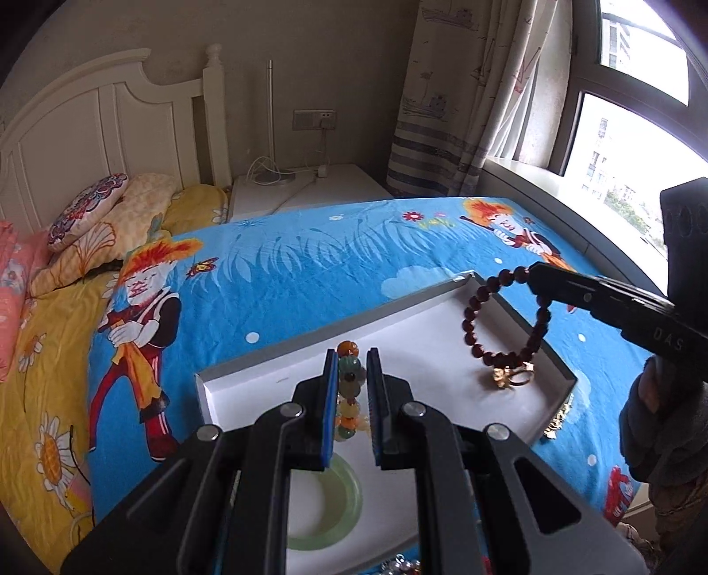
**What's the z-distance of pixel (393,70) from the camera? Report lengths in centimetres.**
83.5 cm

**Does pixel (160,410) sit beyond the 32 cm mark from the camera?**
nope

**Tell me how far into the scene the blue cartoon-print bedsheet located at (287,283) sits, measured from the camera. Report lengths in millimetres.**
300 mm

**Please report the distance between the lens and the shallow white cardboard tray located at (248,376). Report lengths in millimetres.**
202 mm

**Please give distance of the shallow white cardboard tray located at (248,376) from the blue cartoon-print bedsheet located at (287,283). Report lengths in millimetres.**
126 mm

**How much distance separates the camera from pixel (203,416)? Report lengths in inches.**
6.0 in

